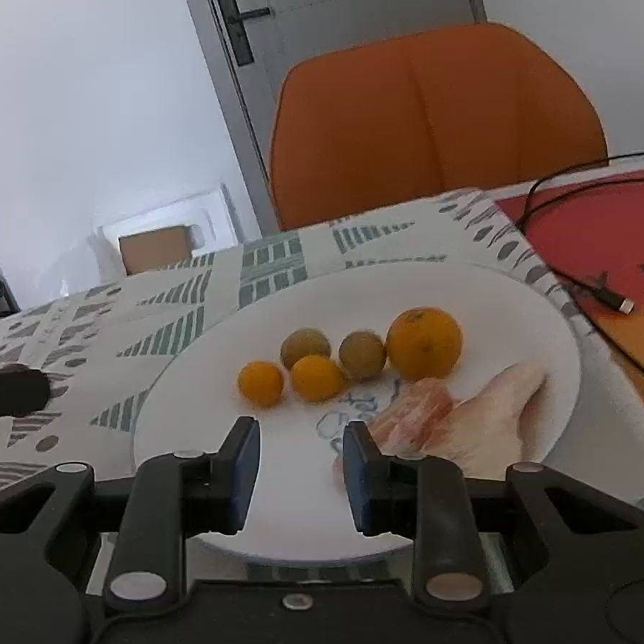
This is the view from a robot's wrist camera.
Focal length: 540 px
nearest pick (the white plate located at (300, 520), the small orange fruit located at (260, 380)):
white plate
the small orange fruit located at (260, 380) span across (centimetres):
2.3
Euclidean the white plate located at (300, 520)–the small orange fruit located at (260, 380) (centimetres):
8.3
